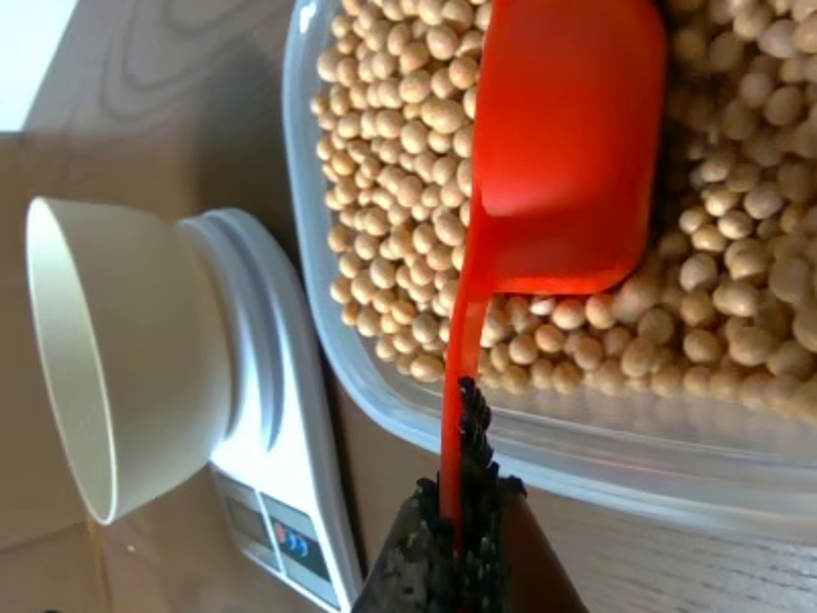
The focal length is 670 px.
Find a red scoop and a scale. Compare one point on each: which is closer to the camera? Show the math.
Red scoop: pixel (574, 66), depth ≈ 11.0 cm
Scale: pixel (274, 454), depth ≈ 34.9 cm
Comparison: 11.0 < 34.9
Answer: red scoop
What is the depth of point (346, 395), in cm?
32.7
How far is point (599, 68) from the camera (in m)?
0.110
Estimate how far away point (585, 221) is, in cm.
11.3
